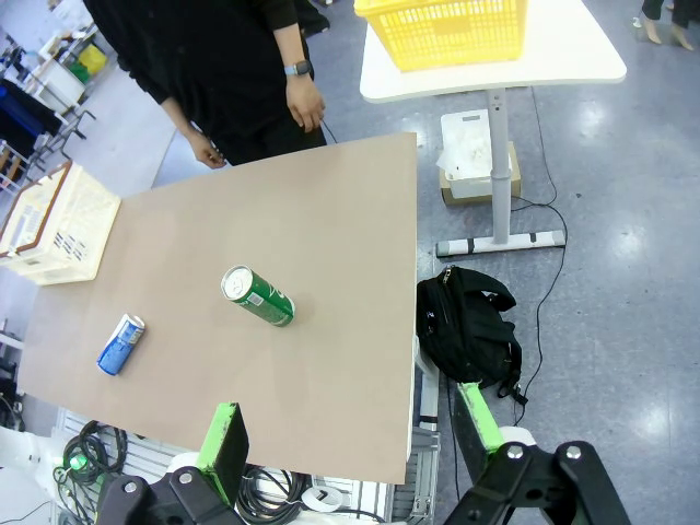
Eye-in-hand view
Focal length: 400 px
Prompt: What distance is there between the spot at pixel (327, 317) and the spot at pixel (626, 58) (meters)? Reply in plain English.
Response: roughly 2.35 metres

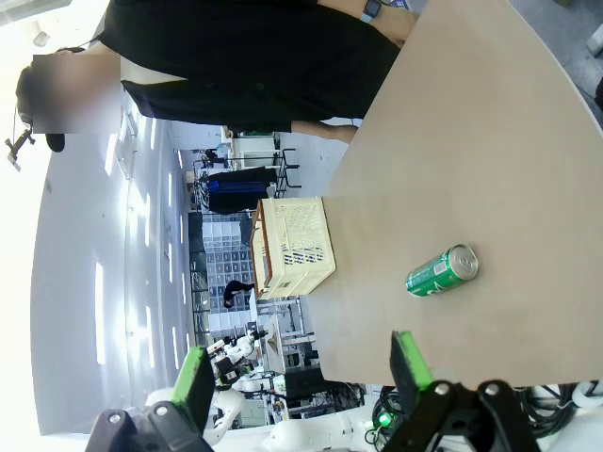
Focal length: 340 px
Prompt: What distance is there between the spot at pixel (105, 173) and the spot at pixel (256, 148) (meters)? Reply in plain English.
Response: roughly 3.46 metres

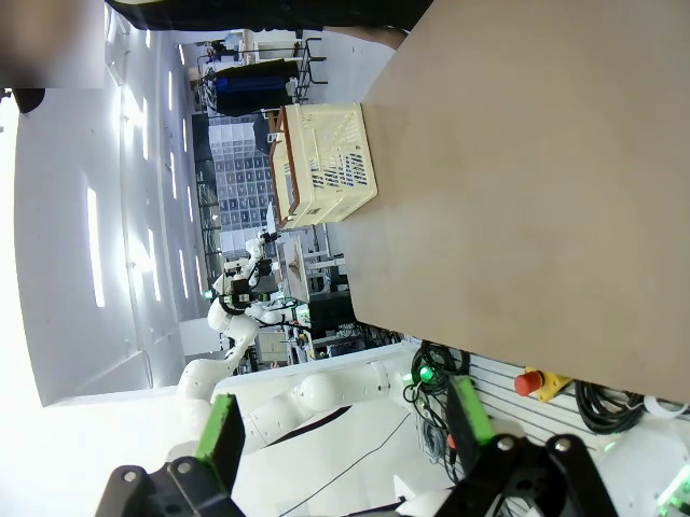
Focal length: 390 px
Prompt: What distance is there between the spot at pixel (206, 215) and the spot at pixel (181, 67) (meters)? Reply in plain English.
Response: roughly 2.78 metres

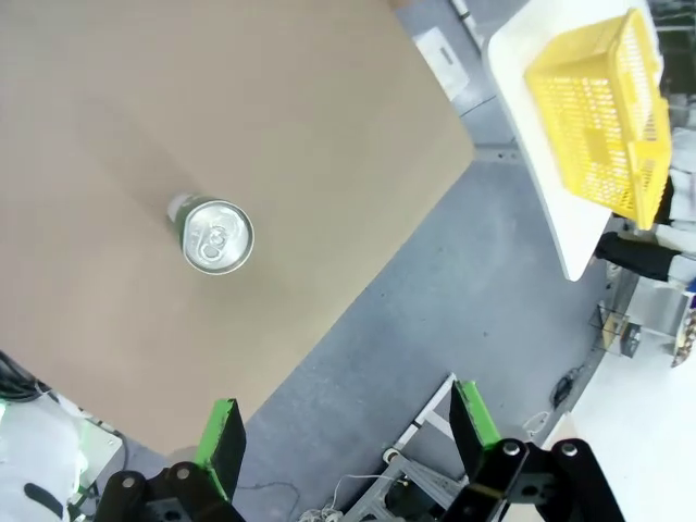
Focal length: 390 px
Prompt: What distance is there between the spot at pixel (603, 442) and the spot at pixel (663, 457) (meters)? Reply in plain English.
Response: roughly 0.65 metres

